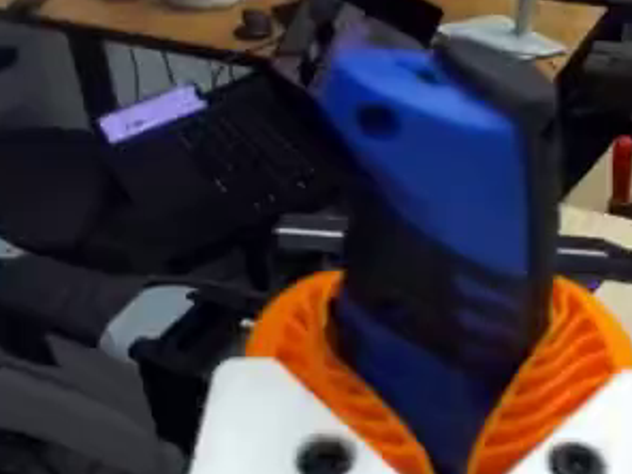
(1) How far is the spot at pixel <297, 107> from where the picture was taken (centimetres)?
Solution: 103.1
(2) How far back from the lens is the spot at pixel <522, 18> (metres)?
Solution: 1.562
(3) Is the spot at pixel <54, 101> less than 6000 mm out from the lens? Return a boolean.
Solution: true
